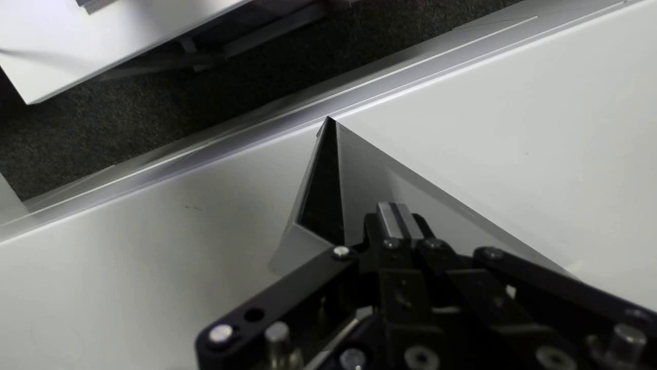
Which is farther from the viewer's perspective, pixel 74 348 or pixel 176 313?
pixel 74 348

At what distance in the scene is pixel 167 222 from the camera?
17.46 inches

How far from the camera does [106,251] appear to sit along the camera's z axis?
1.528 ft

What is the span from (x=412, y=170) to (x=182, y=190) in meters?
0.274

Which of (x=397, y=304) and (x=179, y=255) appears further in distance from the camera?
(x=179, y=255)

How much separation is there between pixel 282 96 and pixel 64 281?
0.923 metres

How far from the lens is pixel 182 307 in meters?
0.490

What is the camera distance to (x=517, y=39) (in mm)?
372

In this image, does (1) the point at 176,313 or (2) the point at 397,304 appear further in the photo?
(1) the point at 176,313

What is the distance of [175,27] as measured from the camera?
498 mm

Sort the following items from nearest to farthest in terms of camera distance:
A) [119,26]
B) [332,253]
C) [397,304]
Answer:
[397,304]
[332,253]
[119,26]

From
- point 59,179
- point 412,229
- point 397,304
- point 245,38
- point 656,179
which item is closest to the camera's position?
point 397,304

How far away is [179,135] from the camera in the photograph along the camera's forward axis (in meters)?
1.352

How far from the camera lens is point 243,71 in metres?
1.248

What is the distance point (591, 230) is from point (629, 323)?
1.309 feet

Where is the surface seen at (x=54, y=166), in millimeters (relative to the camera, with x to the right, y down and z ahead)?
(-1103, -73, 1445)

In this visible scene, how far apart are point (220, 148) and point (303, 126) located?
6.83 inches

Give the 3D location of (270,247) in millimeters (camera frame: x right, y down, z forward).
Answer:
(-67, 80, 445)

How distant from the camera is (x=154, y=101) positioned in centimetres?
131.3

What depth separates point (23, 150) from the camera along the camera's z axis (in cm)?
142.9

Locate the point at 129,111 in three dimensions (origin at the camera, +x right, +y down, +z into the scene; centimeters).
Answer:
(-73.5, -27.8, 133.5)

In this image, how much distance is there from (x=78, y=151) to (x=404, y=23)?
1.338 metres

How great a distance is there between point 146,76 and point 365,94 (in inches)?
44.40
